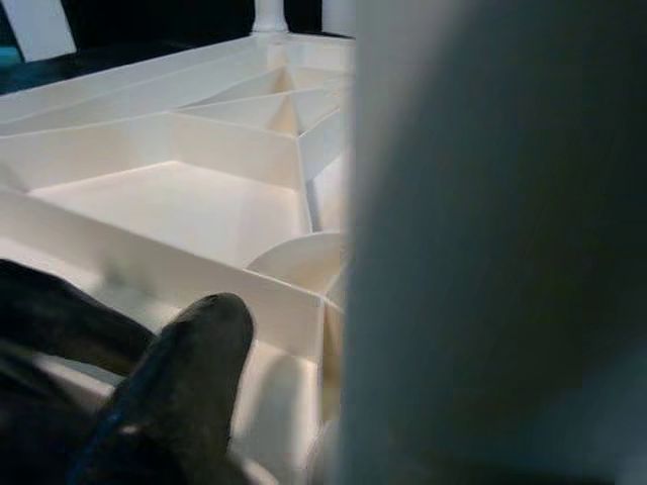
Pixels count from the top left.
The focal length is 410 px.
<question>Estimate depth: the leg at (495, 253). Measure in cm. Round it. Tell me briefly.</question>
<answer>6cm.</answer>
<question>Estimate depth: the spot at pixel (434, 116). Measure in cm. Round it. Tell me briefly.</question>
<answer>6cm.</answer>
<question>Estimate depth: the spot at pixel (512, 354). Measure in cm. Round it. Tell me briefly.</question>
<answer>8cm.</answer>
